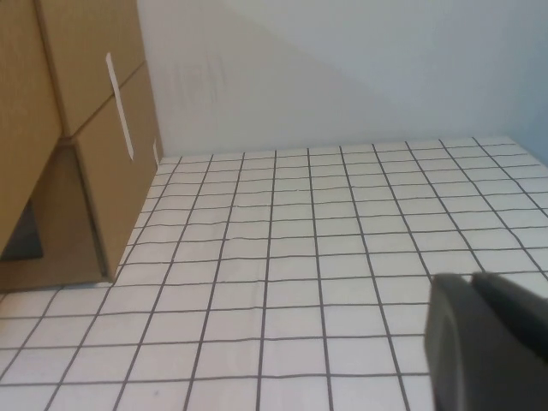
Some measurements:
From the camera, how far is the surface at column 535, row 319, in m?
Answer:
approx. 0.087 m
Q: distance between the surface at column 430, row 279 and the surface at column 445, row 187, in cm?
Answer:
approx. 19.1 cm
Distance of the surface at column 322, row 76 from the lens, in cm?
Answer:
approx. 69.8 cm
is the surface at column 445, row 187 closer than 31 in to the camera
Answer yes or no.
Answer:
yes
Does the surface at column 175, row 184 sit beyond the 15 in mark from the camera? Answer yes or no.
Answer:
yes
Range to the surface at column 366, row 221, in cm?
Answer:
approx. 53.8 cm
